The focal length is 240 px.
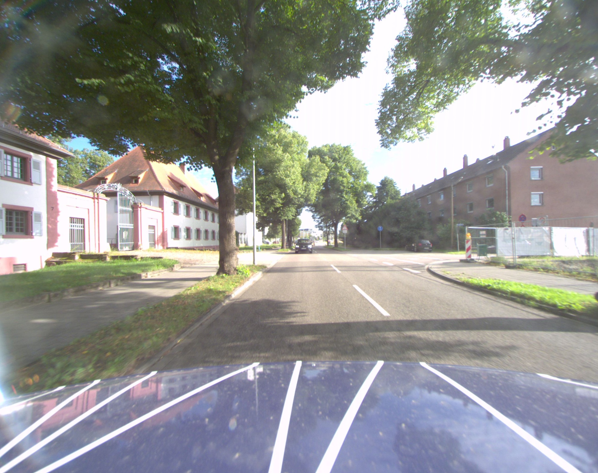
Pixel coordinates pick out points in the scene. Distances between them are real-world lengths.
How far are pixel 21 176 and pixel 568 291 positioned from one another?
2427cm

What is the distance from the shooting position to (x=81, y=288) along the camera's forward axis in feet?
22.7

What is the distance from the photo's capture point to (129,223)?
22.7 meters

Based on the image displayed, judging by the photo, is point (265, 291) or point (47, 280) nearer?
point (265, 291)

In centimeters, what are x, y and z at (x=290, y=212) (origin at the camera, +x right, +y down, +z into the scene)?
(-111, -332, 3378)

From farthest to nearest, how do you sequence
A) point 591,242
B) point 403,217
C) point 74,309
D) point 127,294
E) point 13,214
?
point 403,217 → point 591,242 → point 13,214 → point 127,294 → point 74,309

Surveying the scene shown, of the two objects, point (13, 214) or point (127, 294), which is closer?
point (127, 294)

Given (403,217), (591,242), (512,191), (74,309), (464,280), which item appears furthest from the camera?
(403,217)

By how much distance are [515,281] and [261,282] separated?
883 centimetres

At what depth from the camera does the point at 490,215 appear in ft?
85.2

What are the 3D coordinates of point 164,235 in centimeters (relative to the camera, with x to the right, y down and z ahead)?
(-1469, -11, 2641)

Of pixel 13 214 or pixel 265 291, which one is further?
pixel 13 214

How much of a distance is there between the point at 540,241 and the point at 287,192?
23.5 meters

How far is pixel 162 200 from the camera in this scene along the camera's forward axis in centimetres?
2646

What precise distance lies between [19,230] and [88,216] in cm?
450

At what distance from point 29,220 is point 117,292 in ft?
37.3

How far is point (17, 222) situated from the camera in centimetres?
1405

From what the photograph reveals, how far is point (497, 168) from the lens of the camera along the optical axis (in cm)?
2689

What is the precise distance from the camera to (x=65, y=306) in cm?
591

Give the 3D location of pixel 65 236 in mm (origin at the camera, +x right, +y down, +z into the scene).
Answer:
(-15068, 8, 15663)

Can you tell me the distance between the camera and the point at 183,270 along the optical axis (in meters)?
12.6

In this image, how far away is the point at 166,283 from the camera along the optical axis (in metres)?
8.95

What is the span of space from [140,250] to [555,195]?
42.5m
